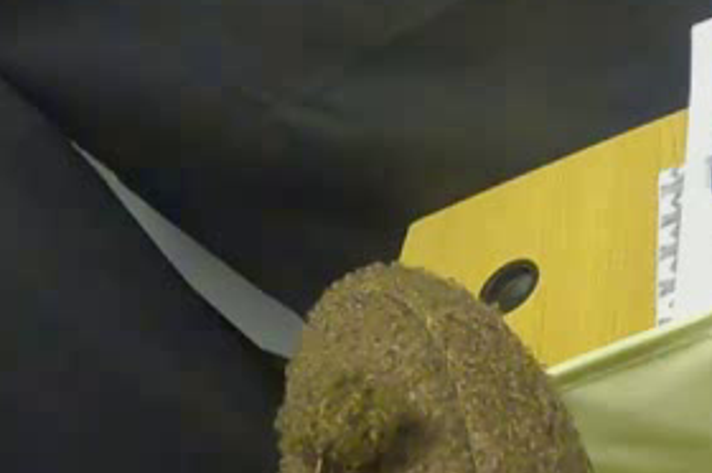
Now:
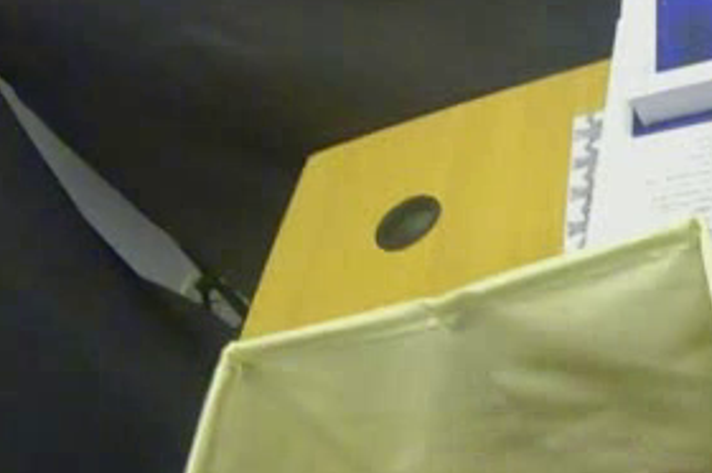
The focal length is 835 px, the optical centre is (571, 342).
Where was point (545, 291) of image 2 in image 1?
[614, 372]
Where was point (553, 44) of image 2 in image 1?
[632, 98]
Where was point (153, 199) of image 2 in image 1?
[266, 274]
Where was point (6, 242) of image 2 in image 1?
[124, 322]
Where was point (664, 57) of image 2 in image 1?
out of view
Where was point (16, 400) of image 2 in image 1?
[147, 472]
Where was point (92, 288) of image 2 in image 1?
[214, 360]
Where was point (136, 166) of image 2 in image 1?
[245, 239]
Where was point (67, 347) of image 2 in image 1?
[193, 418]
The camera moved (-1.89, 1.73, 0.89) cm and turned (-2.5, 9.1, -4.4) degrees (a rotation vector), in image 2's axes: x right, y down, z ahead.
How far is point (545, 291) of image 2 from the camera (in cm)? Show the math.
Same point in image 1: (614, 372)
Lens distortion: too large to triangulate
Depth ≈ 26.9 cm
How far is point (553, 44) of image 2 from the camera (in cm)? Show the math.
Same point in image 1: (632, 98)
Lens distortion: too large to triangulate
Depth ≈ 71.6 cm
